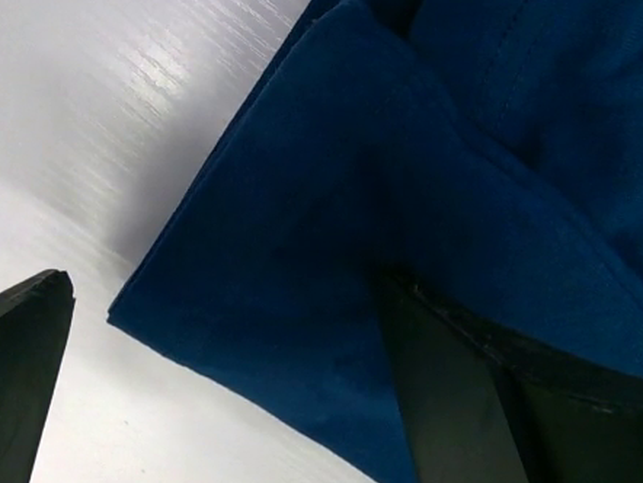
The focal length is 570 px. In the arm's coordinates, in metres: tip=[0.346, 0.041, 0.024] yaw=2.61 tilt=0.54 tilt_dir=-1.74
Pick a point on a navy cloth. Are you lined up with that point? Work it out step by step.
Navy cloth: at (474, 118)
Going straight down, the gripper lands at: (226, 272)
Offset right in the picture ≈ 0.059 m
Offset up in the picture ≈ 0.044 m
Picture right, in the arm's axes = (cos(yaw), sin(yaw)) = (cos(2.61), sin(2.61)) = (-0.862, 0.507)
Picture up, in the arm's axes = (-sin(yaw), cos(yaw)) = (-0.507, -0.862)
Move = offset right × picture right + offset up × picture up = 0.059 × (-0.862, 0.507) + 0.044 × (-0.507, -0.862) = (-0.073, -0.008) m
Goal = tip + move = (0.346, 0.041) + (-0.073, -0.008) = (0.273, 0.033) m
Length of the move = √((-0.073)² + (-0.008)²) = 0.073 m
Lined up (within 0.02 m)? 0.073 ≥ 0.02, so no
